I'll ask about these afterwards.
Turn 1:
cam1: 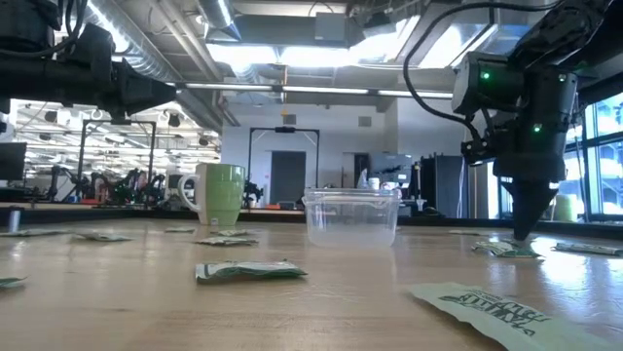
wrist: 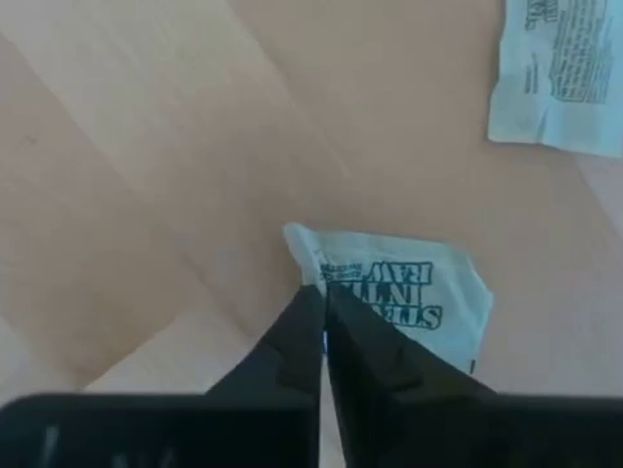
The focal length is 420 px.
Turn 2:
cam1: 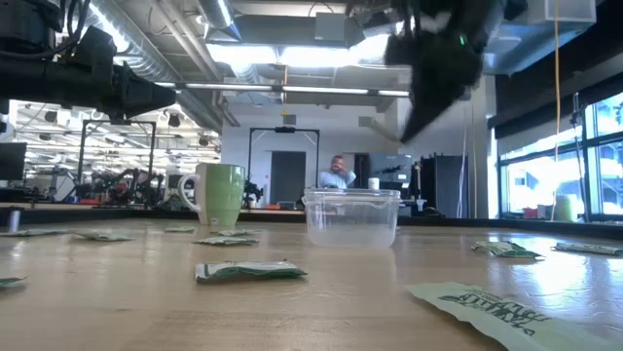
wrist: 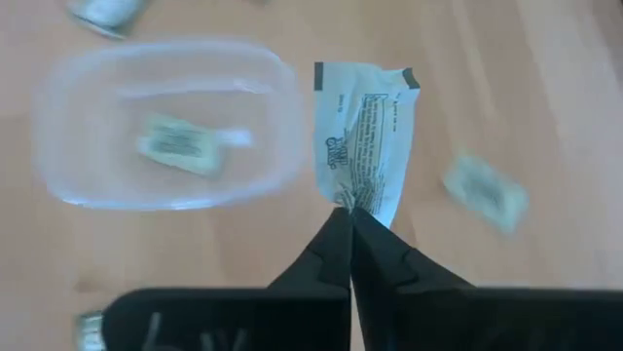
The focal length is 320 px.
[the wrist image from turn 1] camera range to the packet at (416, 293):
10.7cm.
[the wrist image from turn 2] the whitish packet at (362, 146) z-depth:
10.8cm.
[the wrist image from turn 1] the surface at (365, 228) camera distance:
10.5cm.
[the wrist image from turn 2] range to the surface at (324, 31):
25.2cm.
